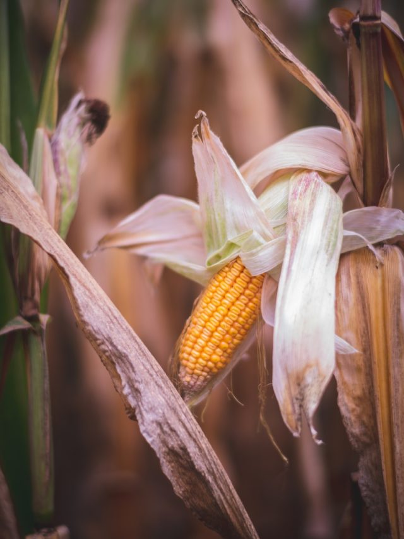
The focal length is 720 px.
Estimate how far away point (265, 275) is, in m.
0.536
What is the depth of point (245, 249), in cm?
53.0
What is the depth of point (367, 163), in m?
0.531
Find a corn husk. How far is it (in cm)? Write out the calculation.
Pixel: (307, 299)
Opposite edges: (297, 435), (314, 172)
Span in the image = sqrt((314 - 297)**2 + (435 - 172)**2) = 264 px
Real span ~ 17.7 cm
Depth = focal length * real span / span in the image = 720 * 17.7 / 264 = 48.3 cm
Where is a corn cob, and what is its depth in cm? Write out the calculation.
Pixel: (218, 325)
Opposite edges: (184, 395), (246, 268)
Span in the image = sqrt((246 - 184)**2 + (395 - 268)**2) = 141 px
Real span ~ 10.4 cm
Depth = focal length * real span / span in the image = 720 * 10.4 / 141 = 53.1 cm
